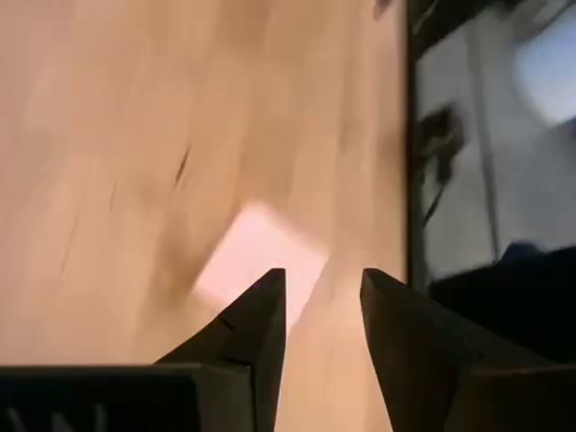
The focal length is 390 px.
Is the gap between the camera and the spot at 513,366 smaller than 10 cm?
yes
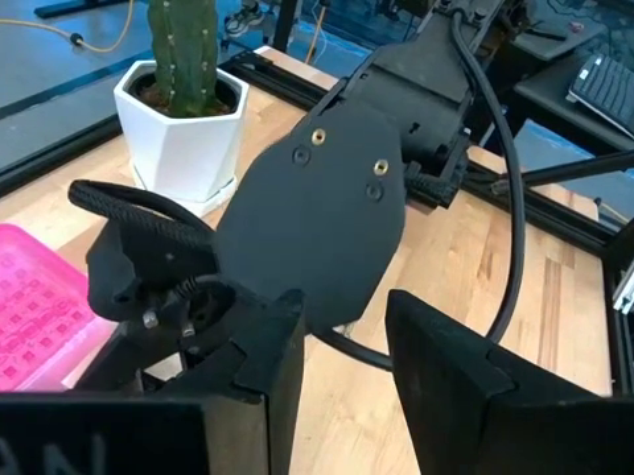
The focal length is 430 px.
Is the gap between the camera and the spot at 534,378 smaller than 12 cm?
yes
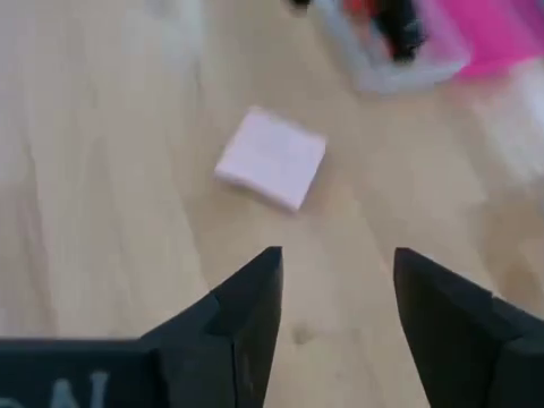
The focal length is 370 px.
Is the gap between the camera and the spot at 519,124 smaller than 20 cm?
no
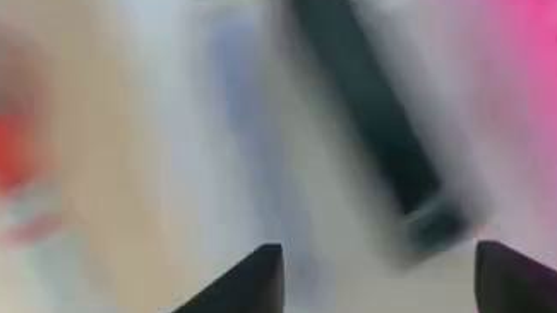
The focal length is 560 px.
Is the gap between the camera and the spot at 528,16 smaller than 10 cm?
no
